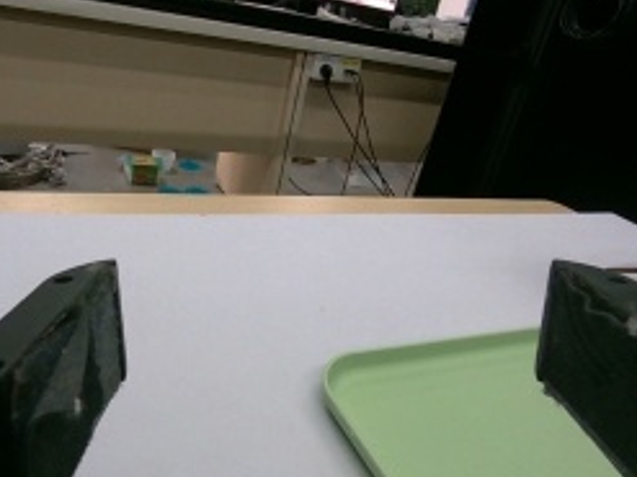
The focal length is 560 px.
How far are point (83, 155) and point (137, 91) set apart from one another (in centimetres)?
97.6

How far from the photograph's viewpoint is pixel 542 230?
0.700 meters

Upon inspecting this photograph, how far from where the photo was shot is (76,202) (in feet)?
1.673

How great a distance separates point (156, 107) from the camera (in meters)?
1.607

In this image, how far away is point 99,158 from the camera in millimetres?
2415

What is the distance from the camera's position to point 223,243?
1.508 ft

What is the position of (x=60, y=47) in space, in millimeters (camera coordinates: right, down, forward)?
(-669, -494, 1423)

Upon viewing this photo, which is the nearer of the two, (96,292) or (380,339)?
(96,292)

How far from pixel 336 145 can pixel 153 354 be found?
5.672ft

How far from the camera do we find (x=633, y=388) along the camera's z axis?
0.081m

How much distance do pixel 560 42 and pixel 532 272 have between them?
3.882ft

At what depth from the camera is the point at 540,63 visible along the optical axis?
1.538 metres

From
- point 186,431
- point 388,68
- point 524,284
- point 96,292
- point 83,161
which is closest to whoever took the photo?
point 96,292

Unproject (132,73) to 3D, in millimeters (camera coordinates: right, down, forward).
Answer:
(-515, -456, 1533)

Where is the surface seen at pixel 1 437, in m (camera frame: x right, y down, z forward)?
(-0.038, 0.024, 0.064)

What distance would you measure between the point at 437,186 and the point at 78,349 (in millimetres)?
1836

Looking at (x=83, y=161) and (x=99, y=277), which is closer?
(x=99, y=277)

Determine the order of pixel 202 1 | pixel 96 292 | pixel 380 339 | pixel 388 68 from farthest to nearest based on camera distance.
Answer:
pixel 388 68 > pixel 202 1 > pixel 380 339 > pixel 96 292

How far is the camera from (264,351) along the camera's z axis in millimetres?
342

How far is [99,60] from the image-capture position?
4.849ft

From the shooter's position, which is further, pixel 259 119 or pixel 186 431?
pixel 259 119

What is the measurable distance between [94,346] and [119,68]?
62.45 inches

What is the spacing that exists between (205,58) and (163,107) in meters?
0.184
